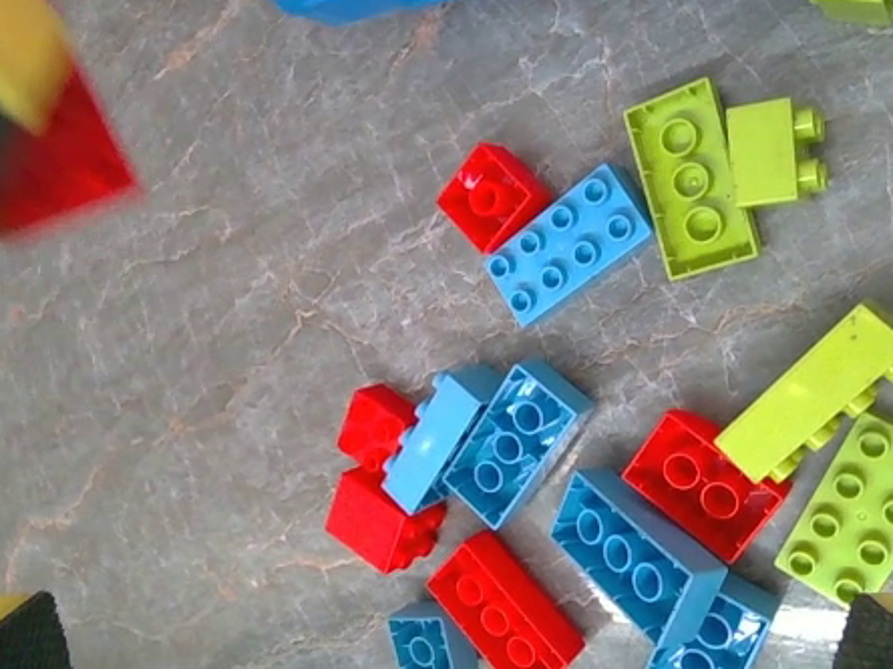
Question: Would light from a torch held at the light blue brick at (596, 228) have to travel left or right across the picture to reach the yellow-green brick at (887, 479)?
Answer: right

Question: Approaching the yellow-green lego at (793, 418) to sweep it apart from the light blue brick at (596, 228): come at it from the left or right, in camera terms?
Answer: left

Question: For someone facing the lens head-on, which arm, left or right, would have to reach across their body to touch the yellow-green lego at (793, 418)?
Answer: right

